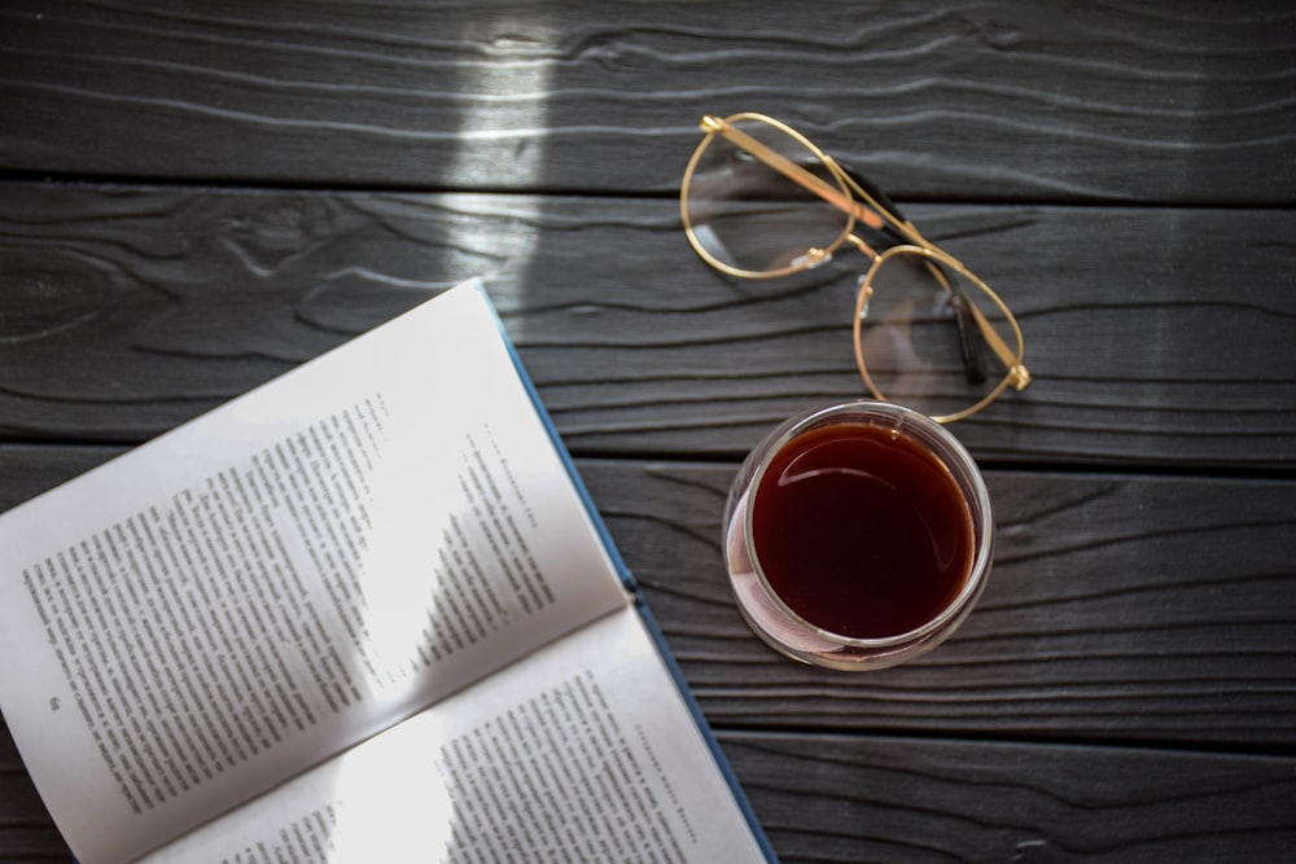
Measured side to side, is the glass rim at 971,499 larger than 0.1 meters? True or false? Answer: False.
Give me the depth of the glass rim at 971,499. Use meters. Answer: 0.46
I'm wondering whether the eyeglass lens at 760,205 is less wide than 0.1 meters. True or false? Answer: True.
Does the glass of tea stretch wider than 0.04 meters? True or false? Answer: True.
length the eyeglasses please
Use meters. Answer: 0.14
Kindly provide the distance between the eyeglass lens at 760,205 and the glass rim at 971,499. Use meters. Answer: 0.14
